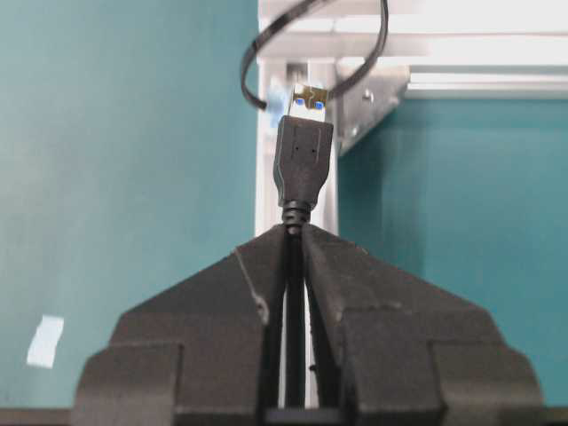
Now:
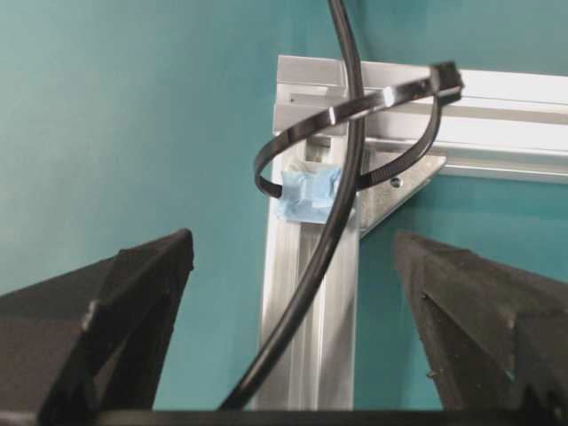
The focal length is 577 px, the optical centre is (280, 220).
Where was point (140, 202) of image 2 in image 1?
[145, 138]
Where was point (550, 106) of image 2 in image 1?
[498, 26]
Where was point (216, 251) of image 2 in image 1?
[214, 176]
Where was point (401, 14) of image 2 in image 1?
out of view
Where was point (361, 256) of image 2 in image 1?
[342, 173]
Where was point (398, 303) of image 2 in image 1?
[377, 213]
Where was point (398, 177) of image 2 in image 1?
[369, 96]
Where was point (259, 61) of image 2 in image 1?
[246, 14]
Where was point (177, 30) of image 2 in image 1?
out of view
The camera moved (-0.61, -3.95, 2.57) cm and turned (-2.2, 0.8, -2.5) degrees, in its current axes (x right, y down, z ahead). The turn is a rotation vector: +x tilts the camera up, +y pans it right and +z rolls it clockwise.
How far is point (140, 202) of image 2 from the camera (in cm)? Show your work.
Match in image 1: (145, 138)
Lens distortion: small
Without the rotation = (145, 138) rotated by (2.2, -0.8, 2.5) degrees = (140, 109)
Parallax in y = 109 - 202 = -93 px
Pixels from centre = 109 - 220 = -111 px
Depth = (focal length * move down - pixels from centre * move ahead) / parallax = (577 * (-3.95) - (-111) * 2.57) / (-93) = (-2279.15 - (-285.27)) / (-93) = -1993.88 / (-93) = 21.4 cm
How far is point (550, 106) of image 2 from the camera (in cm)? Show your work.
Match in image 1: (498, 26)
Lens distortion: small
Without the rotation = (498, 26) rotated by (2.2, -0.8, 2.5) degrees = (500, 12)
Parallax in y = 12 - 106 = -94 px
Pixels from centre = 12 - 220 = -208 px
Depth = (focal length * move down - pixels from centre * move ahead) / parallax = (577 * (-3.95) - (-208) * 2.57) / (-94) = (-2279.15 - (-534.56)) / (-94) = -1744.59 / (-94) = 18.6 cm
